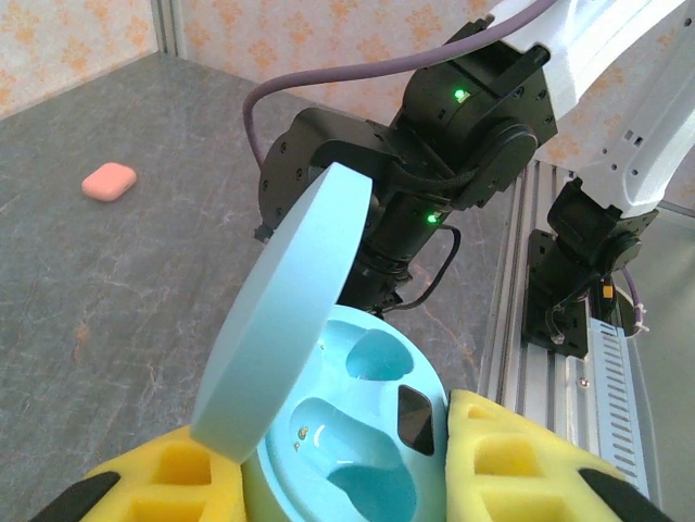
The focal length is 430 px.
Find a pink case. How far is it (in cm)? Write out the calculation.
Location: (109, 181)
Endpoints: (89, 197), (129, 166)
Apparent size = √((129 − 89)² + (197 − 166)²) = 51 px
Real size ≈ 6.2 cm
Depth = focal length × real size / apparent size = 430 × 6.2 / 51 = 52.3 cm
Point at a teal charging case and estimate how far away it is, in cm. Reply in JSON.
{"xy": [358, 434], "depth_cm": 7.9}
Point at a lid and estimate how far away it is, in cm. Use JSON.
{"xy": [288, 317], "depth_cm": 6.2}
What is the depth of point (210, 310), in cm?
42.5
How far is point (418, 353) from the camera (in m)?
0.101
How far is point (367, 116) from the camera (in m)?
0.808
